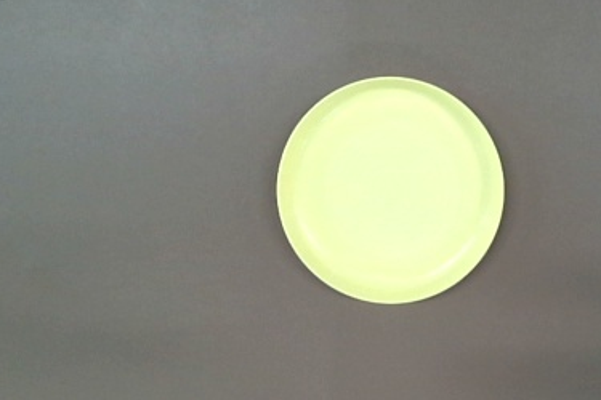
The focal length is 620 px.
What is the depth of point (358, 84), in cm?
49.3
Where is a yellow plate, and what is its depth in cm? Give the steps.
Pixel: (390, 172)
Opposite edges: (278, 190), (504, 190)
Apparent size = 504 - 278 = 226 px
Real size ≈ 18.7 cm
Depth = focal length * real size / apparent size = 620 * 18.7 / 226 = 51.3 cm
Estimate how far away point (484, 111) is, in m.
0.504
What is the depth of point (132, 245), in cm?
54.4
